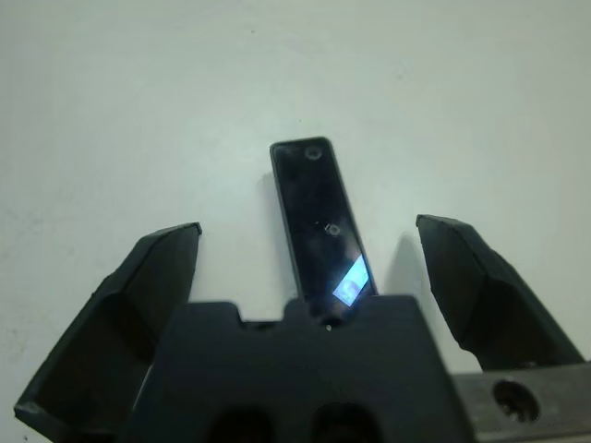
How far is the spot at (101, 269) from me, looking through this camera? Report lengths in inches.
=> 4.6 in
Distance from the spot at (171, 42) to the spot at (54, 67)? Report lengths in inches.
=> 2.8 in
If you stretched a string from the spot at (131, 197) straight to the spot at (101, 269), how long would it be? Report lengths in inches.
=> 1.4 in
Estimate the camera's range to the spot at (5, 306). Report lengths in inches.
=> 4.3 in
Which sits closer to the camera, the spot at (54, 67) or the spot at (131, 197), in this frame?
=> the spot at (131, 197)
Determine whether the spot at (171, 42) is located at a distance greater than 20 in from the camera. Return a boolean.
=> false
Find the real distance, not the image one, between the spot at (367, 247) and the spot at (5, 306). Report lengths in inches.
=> 6.2 in
